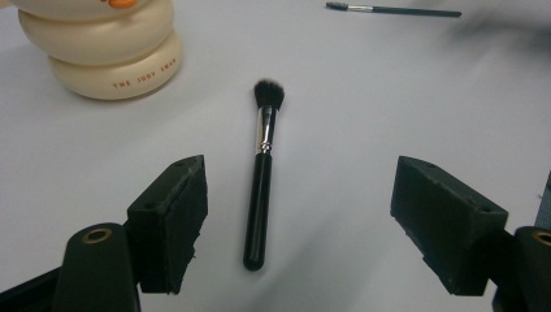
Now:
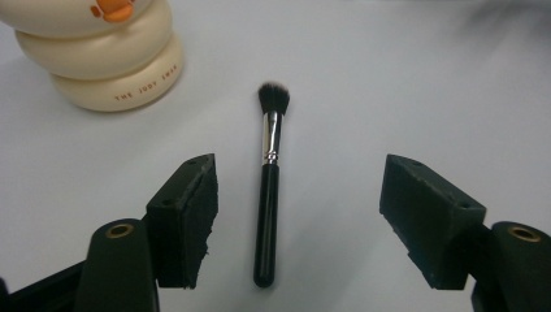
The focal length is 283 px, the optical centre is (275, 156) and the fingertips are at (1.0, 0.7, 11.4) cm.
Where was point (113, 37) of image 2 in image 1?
[116, 23]
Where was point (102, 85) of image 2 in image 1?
[100, 71]
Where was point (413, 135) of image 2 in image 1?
[407, 134]
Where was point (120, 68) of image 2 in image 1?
[120, 55]
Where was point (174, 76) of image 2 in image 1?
[173, 69]
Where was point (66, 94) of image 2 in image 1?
[63, 79]
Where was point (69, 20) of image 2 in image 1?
[74, 2]
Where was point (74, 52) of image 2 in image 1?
[75, 36]
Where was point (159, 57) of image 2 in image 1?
[159, 49]
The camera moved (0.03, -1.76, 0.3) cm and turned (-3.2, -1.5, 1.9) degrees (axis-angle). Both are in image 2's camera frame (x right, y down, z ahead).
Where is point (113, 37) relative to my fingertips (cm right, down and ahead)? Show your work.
Match in image 1: (116, 23)
Lens distortion: small
Corrected for the turn = (116, 23) rotated by (3.2, 1.5, -1.9) degrees = (117, 11)
Shift in y = 11 − 37 = -26 px
Pixels from centre = 11 − 156 = -145 px
Depth = (focal length × move down − pixels from centre × move ahead) / shift = (283 × (-1.76) − (-145) × 0.3) / (-26) = (-498.08 − (-43.5)) / (-26) = -454.58 / (-26) = 17.5 cm
Right of the camera ≈ -10.1 cm
Down from the camera ≈ -7.5 cm
From the fingertips = (right, down, depth) − fingertips = (-10.1, -7.5, 17.5) − (1.0, 0.7, 11.4) = (-11.1, -8.2, 6.1) cm
Would closing now pinch that exact spot? no
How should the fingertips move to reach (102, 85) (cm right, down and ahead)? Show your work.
Match in image 1: (100, 71)
Lens distortion: small
Corrected for the turn = (100, 71) rotated by (3.2, 1.5, -1.9) degrees = (104, 61)
Shift in y = 61 − 85 = -24 px
Pixels from centre = 61 − 156 = -95 px
Depth = (focal length × move down − pixels from centre × move ahead) / shift = (283 × (-1.76) − (-95) × 0.3) / (-24) = (-498.08 − (-28.5)) / (-24) = -469.58 / (-24) = 19.6 cm
Right of the camera ≈ -12.2 cm
Down from the camera ≈ -5.0 cm
From the fingertips = (right, down, depth) − fingertips = (-12.2, -5.0, 19.6) − (1.0, 0.7, 11.4) = (-13.2, -5.7, 8.2) cm
Would closing now pinch that exact spot? no
